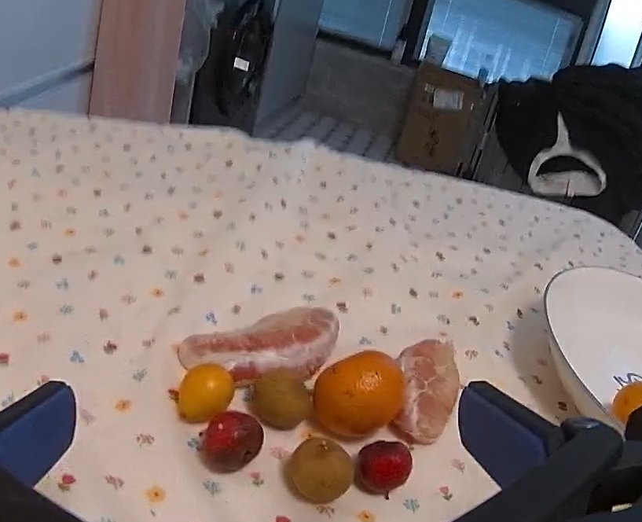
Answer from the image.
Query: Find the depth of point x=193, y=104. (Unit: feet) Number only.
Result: 5.5
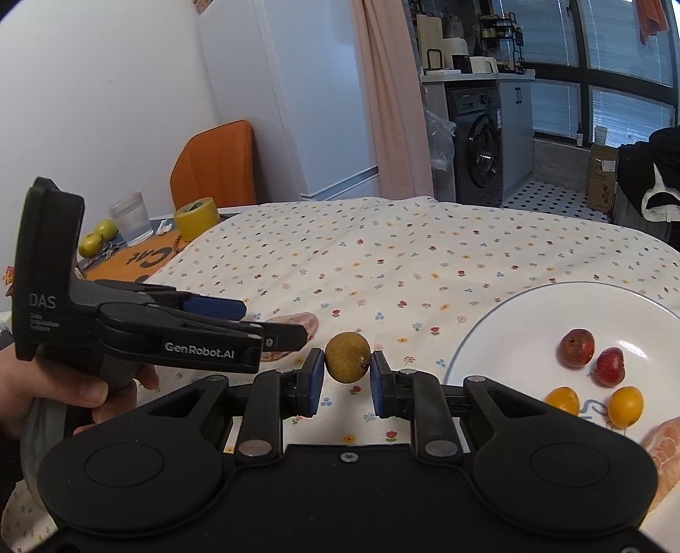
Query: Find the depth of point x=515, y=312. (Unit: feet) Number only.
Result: 0.6
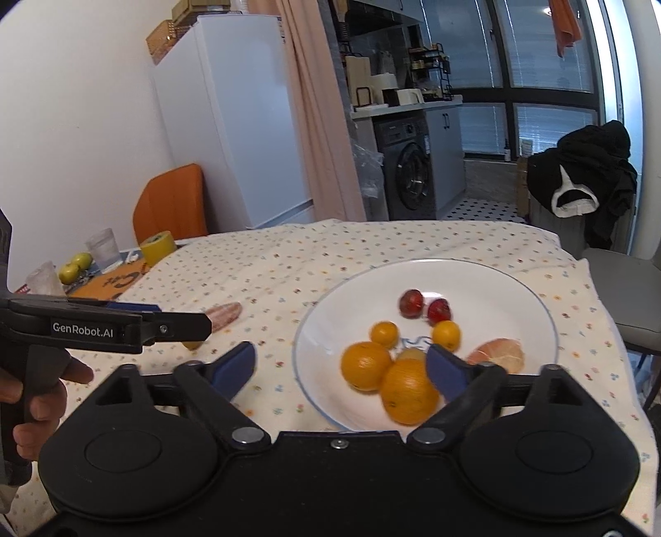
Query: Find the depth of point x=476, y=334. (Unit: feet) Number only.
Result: 0.8
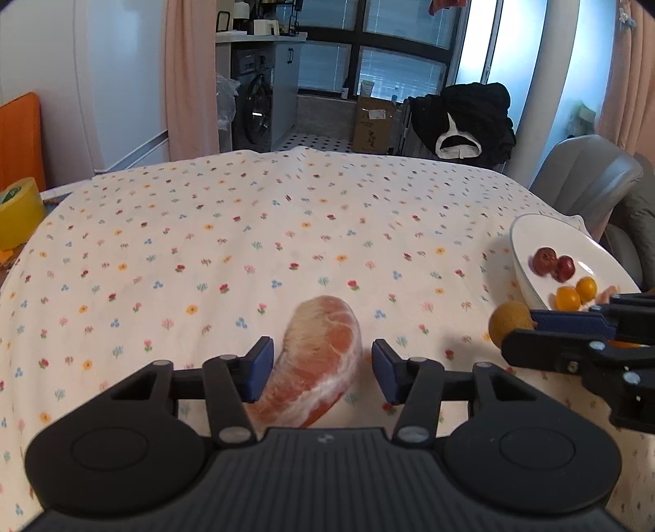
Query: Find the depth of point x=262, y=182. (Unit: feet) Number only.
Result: 1.0
